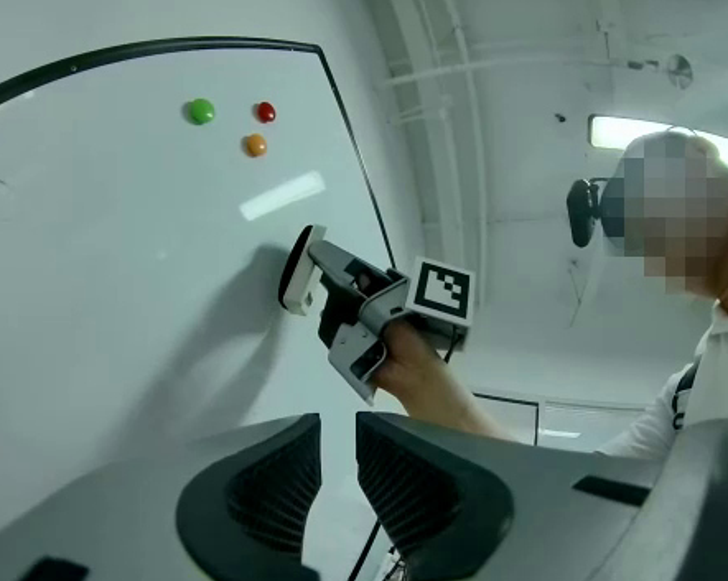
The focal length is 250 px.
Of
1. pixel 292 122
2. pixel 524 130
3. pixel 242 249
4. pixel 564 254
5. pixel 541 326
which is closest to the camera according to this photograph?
pixel 242 249

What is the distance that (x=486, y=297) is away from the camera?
9.554ft

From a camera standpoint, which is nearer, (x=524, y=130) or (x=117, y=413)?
(x=117, y=413)

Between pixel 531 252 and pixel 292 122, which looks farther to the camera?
pixel 531 252

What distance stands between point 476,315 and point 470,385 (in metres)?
0.907

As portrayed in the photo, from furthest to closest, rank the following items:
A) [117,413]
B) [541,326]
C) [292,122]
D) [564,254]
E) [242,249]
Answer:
[541,326], [564,254], [292,122], [242,249], [117,413]

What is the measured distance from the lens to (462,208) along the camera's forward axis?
7.519ft

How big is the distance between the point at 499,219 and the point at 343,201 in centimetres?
231.1

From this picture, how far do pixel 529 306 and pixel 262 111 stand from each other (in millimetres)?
3196

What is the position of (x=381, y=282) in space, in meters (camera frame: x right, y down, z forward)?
(0.018, -0.008, 0.250)

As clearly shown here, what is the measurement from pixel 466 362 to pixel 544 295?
4.180 feet

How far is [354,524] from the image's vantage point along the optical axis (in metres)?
0.538

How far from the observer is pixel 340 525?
1.536 ft

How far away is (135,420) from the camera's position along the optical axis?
0.156 m

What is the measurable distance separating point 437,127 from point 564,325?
2.393 meters

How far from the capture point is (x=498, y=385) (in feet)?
6.951

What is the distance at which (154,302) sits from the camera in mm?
181

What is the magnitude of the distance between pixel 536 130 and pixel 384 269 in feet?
7.013

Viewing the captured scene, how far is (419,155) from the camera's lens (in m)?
2.121

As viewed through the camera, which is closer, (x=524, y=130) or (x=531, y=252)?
(x=524, y=130)

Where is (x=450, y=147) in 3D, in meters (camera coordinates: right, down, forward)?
(0.641, -1.033, 1.636)

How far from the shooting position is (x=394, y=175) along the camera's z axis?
173.6cm

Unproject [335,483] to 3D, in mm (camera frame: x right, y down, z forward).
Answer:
(-53, 415, 449)
